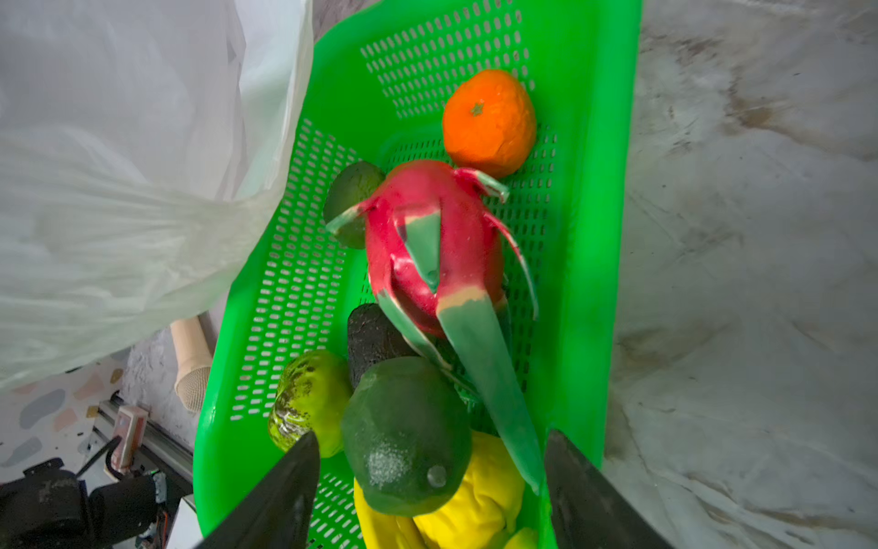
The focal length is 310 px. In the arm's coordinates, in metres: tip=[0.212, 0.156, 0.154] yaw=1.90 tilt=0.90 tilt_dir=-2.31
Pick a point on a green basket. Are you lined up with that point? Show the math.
Green basket: at (394, 60)
Where the gripper would land if lowered straight down: (500, 417)
Gap right in the picture ≈ -0.070 m
Gap up in the picture ≈ 0.247 m
Picture right, in the arm's axes = (cos(yaw), sin(yaw)) = (cos(1.90), sin(1.90)) = (-0.323, 0.946)
Picture up, in the arm's axes = (-sin(yaw), cos(yaw)) = (-0.946, -0.323)
Move = gap right × picture right + gap up × picture up = -0.070 × (-0.323, 0.946) + 0.247 × (-0.946, -0.323) = (-0.211, -0.146) m
Goal = tip + move = (0.212, 0.156) + (-0.211, -0.146) = (0.001, 0.010) m
Length of the move = √((-0.211)² + (-0.146)²) = 0.257 m
Lined up (within 0.02 m)? 0.257 ≥ 0.02, so no
